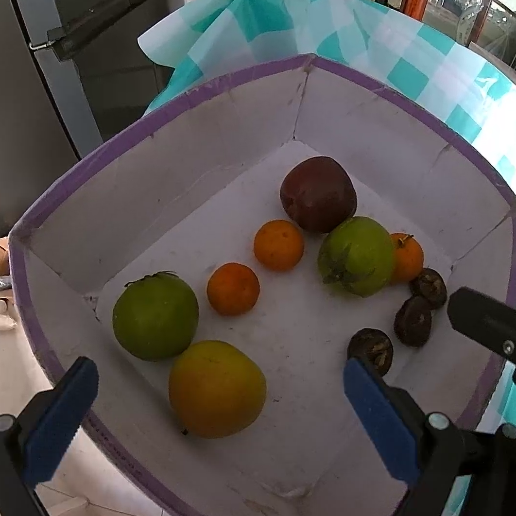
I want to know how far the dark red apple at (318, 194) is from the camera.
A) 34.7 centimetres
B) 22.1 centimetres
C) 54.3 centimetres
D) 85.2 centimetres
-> B
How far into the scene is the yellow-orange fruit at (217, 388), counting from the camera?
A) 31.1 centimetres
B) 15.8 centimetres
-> B
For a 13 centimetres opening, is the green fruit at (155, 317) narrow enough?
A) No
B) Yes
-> B
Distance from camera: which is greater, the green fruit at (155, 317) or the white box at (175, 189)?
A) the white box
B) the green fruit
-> A
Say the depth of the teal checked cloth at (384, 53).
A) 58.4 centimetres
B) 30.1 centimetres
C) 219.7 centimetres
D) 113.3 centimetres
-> B
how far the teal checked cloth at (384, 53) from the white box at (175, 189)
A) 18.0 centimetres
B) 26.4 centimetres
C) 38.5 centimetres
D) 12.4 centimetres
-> C
